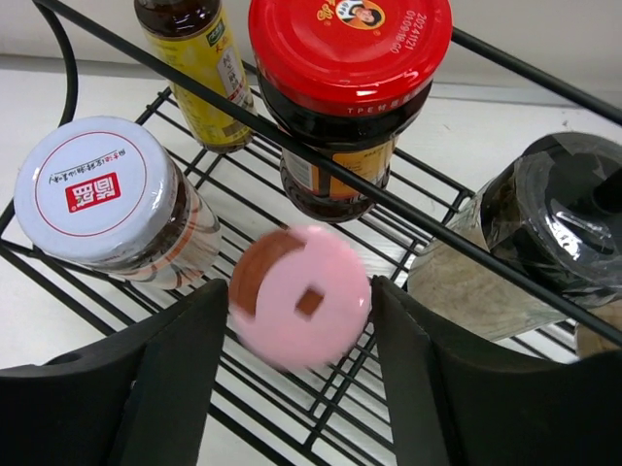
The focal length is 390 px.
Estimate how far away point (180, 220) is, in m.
0.168
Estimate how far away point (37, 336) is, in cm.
36.4
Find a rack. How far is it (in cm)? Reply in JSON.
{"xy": [348, 426], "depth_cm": 34.2}
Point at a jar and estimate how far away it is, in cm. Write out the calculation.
Pixel: (104, 201)
Edges: (100, 270), (144, 128)
Size in pixels = sqrt((144 - 100)^2 + (270 - 128)^2) = 149 px
Real size: about 6.1 cm
Depth = focal length * real size / size in pixels = 390 * 6.1 / 149 = 16.0 cm
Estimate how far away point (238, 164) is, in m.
0.407
